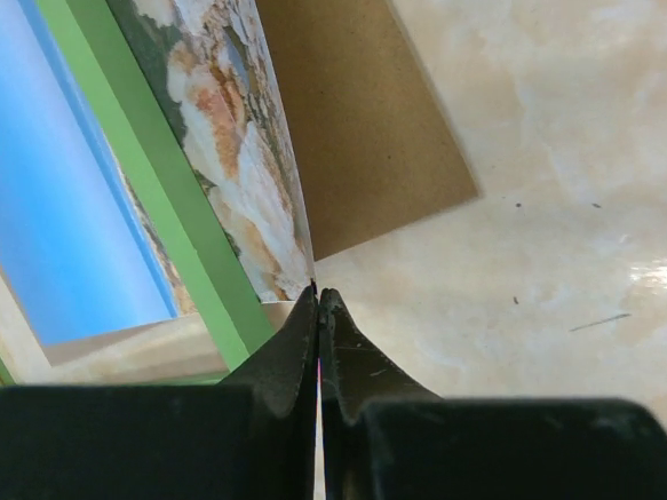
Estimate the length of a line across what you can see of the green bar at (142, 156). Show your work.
Actual size ≈ 2.7 cm
Opposite edges: (122, 167), (175, 140)
Size in pixels = √((175 - 122)² + (167 - 140)²) = 59 px
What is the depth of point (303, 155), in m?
0.207
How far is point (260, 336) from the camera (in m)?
0.237
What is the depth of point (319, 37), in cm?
18.4
